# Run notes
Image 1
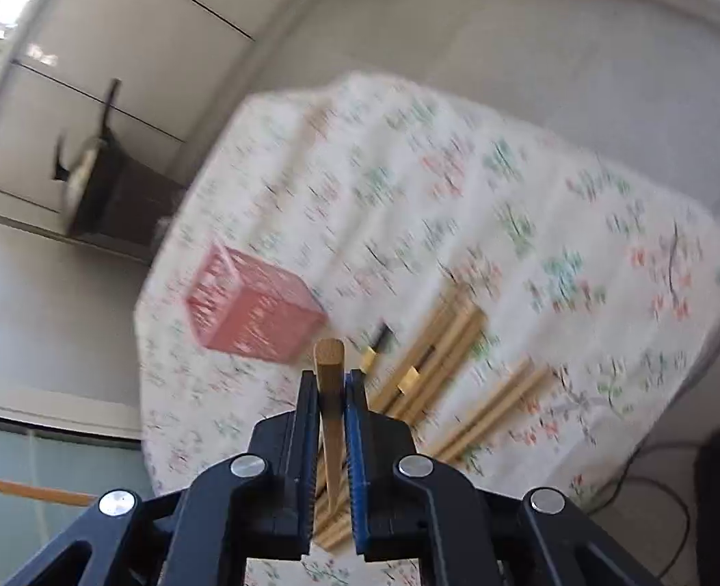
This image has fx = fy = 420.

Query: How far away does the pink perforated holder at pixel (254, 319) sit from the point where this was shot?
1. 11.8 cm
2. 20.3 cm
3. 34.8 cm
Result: 3
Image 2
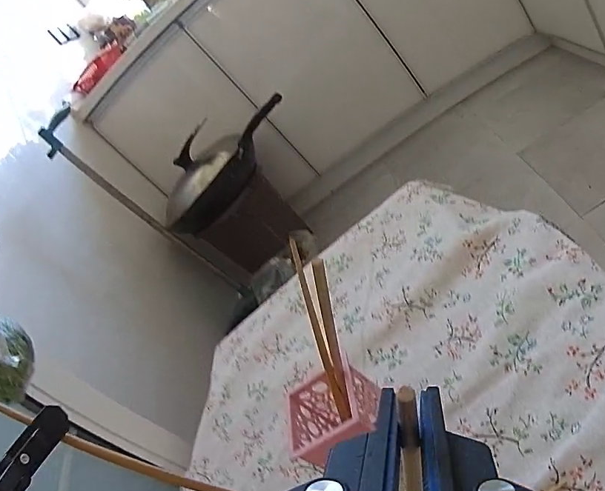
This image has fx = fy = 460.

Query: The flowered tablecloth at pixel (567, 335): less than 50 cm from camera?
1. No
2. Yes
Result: 2
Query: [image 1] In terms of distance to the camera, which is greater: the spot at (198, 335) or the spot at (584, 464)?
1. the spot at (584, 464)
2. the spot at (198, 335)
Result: 2
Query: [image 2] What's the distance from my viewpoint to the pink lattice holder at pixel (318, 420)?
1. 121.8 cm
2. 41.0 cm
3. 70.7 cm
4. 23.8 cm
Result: 2
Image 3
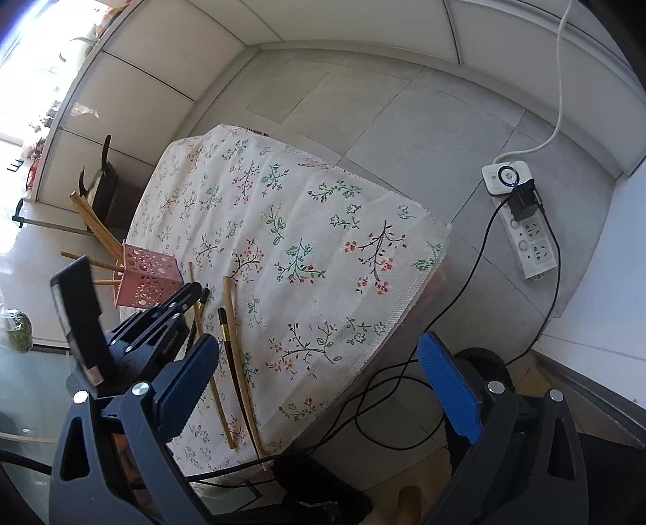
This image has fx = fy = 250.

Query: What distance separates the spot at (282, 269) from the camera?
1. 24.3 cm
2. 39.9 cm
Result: 1
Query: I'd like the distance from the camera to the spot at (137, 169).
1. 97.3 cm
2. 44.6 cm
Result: 1
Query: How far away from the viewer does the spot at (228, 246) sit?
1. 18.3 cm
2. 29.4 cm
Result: 2
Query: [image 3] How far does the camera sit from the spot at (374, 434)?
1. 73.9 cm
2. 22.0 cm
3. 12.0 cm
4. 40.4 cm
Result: 4
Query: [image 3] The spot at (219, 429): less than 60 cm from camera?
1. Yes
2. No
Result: 1
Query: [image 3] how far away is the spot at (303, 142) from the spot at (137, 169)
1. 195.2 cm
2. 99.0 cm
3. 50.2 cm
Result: 2
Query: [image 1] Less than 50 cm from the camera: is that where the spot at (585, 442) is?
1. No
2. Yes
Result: 2
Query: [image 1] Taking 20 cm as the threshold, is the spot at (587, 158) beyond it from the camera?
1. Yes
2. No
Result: 1
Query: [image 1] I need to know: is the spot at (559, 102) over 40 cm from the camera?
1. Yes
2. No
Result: 1
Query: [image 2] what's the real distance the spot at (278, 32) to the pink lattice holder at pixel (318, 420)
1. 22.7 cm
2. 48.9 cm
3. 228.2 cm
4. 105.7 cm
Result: 4
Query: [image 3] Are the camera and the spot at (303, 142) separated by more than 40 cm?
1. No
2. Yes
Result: 2
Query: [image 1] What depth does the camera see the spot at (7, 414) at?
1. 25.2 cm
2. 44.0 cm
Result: 2
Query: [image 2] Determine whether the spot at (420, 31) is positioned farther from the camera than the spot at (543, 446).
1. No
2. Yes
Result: 2
